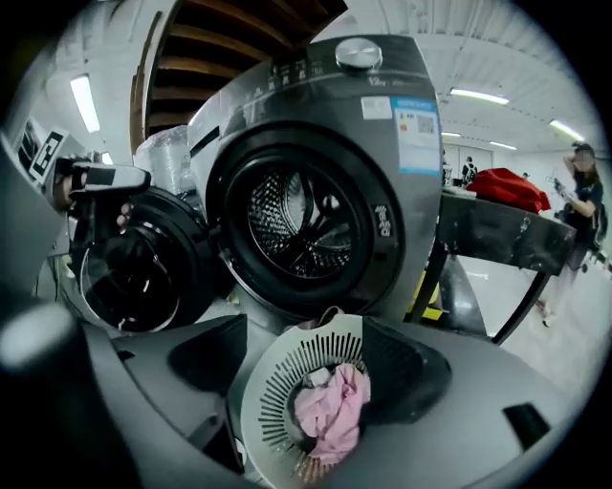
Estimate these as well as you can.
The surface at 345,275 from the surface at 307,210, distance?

484 mm

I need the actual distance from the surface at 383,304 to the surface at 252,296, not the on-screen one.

383 mm

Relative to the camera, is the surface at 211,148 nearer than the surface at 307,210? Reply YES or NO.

YES

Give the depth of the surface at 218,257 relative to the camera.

405 mm

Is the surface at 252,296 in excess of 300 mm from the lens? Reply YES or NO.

YES

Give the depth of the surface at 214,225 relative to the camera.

373 mm

